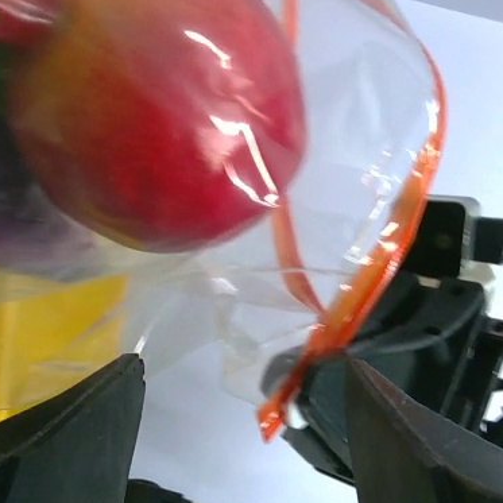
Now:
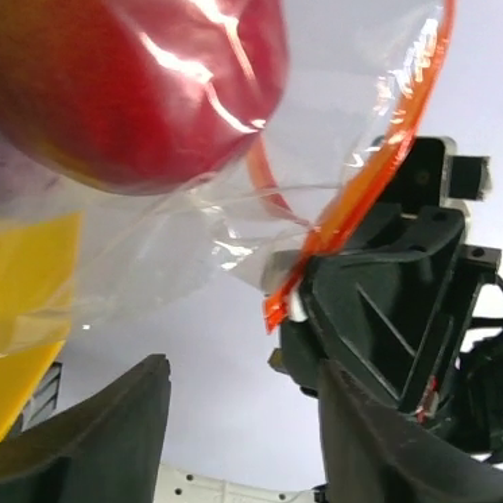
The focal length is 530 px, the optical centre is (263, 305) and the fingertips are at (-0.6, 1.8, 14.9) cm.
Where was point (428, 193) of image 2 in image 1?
[447, 259]
